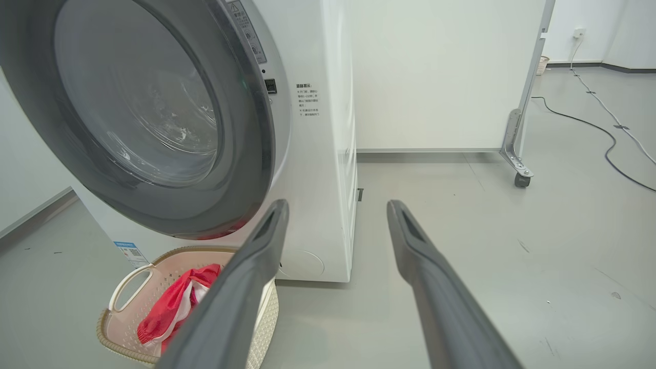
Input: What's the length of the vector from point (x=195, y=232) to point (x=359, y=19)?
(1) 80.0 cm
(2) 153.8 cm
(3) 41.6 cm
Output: 1
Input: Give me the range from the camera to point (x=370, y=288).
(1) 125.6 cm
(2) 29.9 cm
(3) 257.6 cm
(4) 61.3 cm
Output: 4
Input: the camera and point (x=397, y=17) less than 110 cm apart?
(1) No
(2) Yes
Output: 2
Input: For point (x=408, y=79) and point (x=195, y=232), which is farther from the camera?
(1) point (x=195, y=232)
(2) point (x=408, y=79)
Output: 2
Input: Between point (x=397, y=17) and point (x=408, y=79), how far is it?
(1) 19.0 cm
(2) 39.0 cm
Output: 1
